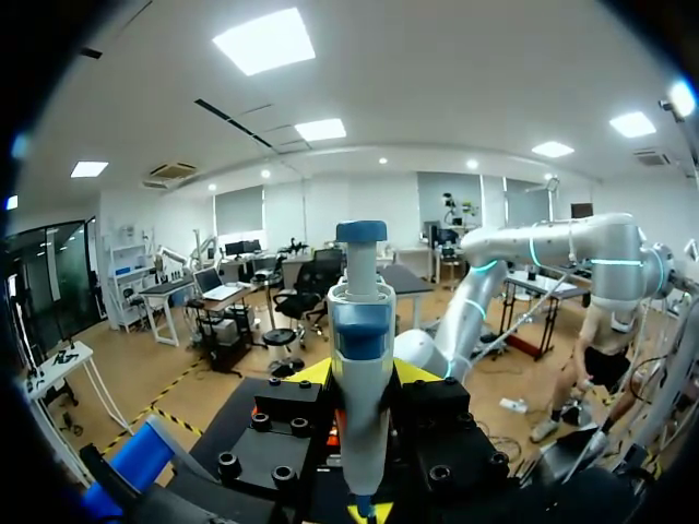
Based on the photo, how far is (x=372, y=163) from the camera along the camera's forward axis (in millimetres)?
4181

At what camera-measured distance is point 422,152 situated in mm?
3453

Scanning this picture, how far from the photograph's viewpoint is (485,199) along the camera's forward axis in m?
4.953

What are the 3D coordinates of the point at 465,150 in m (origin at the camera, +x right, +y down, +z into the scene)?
(1.739, -2.048, 3.181)

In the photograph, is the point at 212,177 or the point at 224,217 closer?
the point at 212,177

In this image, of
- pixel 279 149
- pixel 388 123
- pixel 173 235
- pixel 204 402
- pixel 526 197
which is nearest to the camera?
pixel 204 402

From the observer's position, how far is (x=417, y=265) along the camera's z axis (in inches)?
199.89

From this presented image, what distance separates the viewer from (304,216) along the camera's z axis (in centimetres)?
520.6

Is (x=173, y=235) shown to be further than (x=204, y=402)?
Yes

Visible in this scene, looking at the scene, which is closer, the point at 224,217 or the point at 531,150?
the point at 531,150

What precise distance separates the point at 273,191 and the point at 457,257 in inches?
174.33

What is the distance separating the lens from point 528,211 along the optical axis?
4.715 m

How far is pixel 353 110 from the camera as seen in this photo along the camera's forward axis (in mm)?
2155

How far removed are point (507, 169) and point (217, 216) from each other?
7.254 metres

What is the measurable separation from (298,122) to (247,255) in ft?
12.461

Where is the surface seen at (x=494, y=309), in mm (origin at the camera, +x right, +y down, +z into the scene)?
(2052, 559, 3135)

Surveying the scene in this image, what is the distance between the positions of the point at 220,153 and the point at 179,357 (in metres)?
2.918

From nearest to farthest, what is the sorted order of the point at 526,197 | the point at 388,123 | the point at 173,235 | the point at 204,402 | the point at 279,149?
the point at 204,402 → the point at 388,123 → the point at 279,149 → the point at 173,235 → the point at 526,197

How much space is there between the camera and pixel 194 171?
3.097 metres

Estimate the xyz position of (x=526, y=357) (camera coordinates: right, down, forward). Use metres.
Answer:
(1.672, 0.851, 1.789)

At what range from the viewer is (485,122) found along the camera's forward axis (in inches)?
86.37

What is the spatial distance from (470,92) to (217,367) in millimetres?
3770

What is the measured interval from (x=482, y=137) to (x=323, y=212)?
3603mm
